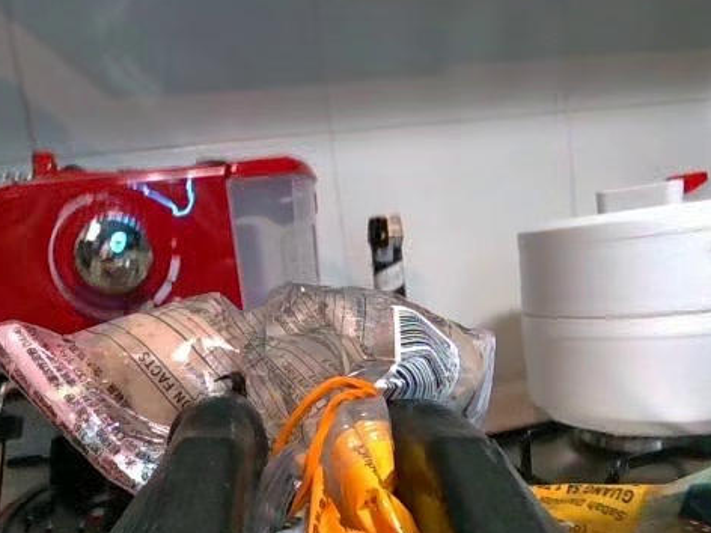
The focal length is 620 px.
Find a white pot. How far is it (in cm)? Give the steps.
Pixel: (668, 374)
Opposite edges: (636, 318), (639, 434)
Size in the image = sqrt((639 - 636)^2 + (434 - 318)^2) = 116 px
Actual size: about 8.8 cm
Distance from the camera = focal length * actual size / size in the image = 620 * 8.8 / 116 = 47.0 cm
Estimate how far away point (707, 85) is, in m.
0.778
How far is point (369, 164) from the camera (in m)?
0.630
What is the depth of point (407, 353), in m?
0.109
